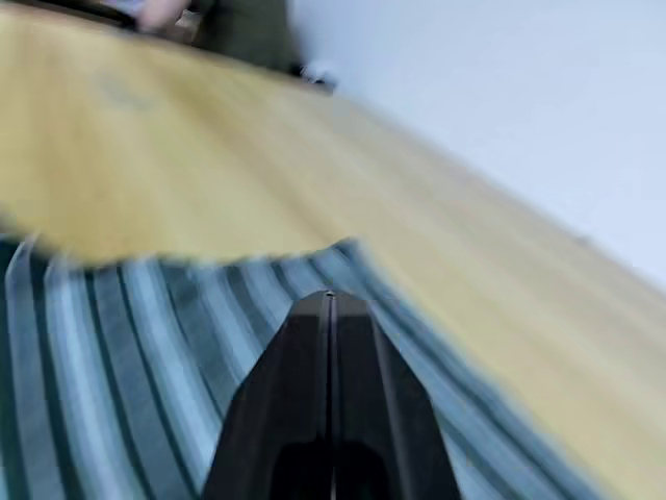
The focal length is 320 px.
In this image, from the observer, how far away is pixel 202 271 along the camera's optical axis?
203 mm

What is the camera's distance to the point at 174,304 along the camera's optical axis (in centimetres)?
17.6

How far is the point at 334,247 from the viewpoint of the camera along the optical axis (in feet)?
0.917

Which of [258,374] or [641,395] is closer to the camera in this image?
[258,374]

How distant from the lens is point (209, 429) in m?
0.138

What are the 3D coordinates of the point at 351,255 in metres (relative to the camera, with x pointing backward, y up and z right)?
(-0.279, 0.011, 0.016)

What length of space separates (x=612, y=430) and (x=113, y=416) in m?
0.315

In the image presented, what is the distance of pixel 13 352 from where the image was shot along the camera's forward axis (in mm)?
130

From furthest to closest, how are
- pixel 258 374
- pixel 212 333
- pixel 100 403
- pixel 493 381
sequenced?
pixel 493 381 → pixel 212 333 → pixel 100 403 → pixel 258 374

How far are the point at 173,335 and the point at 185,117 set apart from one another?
0.308 m

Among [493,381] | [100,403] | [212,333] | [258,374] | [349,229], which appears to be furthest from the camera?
[349,229]

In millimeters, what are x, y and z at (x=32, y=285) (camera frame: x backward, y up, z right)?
(-154, -9, -147)

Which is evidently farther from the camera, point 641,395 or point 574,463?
point 641,395

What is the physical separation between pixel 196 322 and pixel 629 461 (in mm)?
297

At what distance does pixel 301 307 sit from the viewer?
82 millimetres

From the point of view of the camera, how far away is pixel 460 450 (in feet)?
0.571

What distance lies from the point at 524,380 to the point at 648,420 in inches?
4.79

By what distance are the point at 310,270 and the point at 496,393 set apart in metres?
0.156

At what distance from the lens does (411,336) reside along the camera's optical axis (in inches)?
8.97

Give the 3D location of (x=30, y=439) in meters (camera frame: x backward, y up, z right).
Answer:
(-0.113, -0.062, -0.110)

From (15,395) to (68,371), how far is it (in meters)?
0.018

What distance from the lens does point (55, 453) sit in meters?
0.113

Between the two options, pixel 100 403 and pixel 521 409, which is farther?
pixel 521 409
